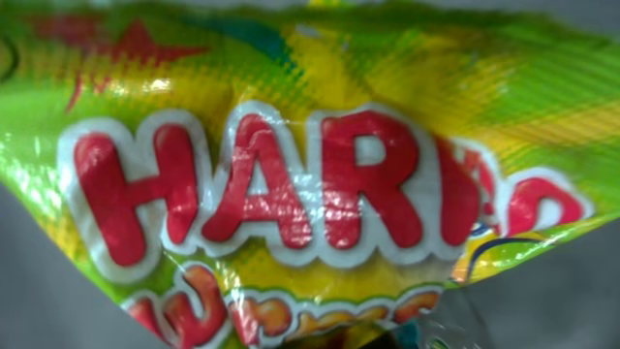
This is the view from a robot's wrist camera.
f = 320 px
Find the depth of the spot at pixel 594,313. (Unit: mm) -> 117 mm.
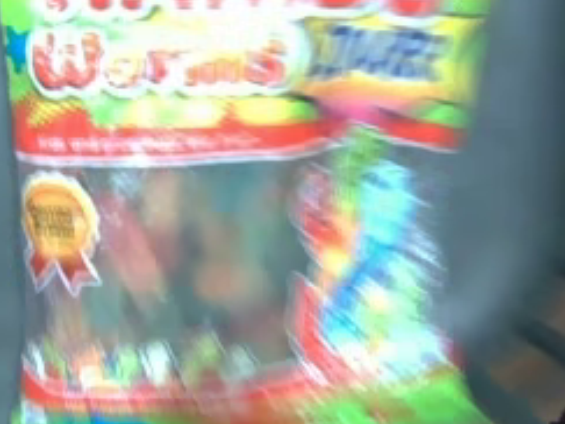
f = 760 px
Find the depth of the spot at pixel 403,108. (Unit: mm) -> 226 mm.
